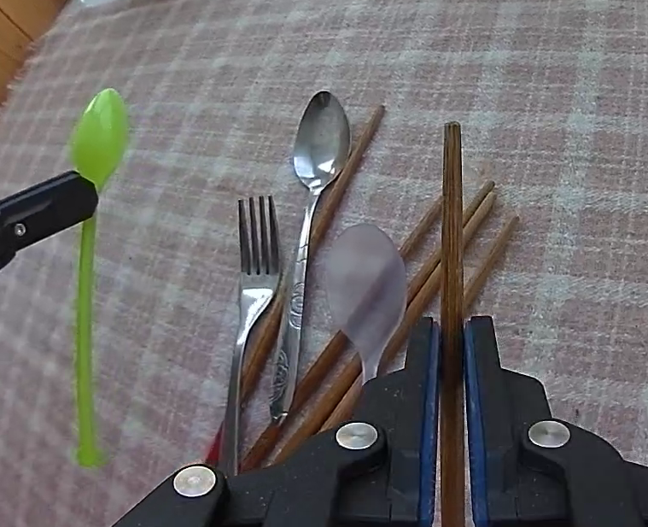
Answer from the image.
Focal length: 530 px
Query: Depth estimate for the spot at pixel (550, 91), please.
Result: 221 millimeters.
Query: Which lies at the greater depth: the spot at pixel (405, 137) or the spot at pixel (452, 177)?
Result: The spot at pixel (405, 137).
Query: Quick check: how far is the spot at pixel (62, 319) from the spot at pixel (550, 91)?
Result: 329 millimeters.
Query: Looking at this photo, what's the depth of the spot at pixel (626, 484)?
Result: 63 millimeters.
Query: Need depth of the spot at pixel (499, 100) from the camera.
Result: 231 millimeters.
Query: Does the spot at pixel (41, 44) lie farther from the camera than the spot at pixel (62, 319)? (Y/N)
Result: Y.
Query: Any idea how far the spot at pixel (405, 137) is from the spot at pixel (626, 484)?
Result: 209 millimeters.
